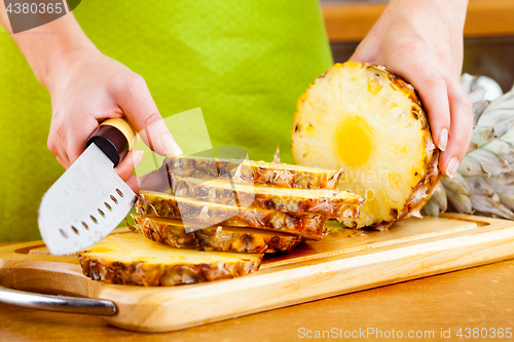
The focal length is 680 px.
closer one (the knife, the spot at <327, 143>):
The knife
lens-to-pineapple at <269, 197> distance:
17.0 in
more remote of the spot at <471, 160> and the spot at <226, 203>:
The spot at <471, 160>
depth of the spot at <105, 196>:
16.6 in
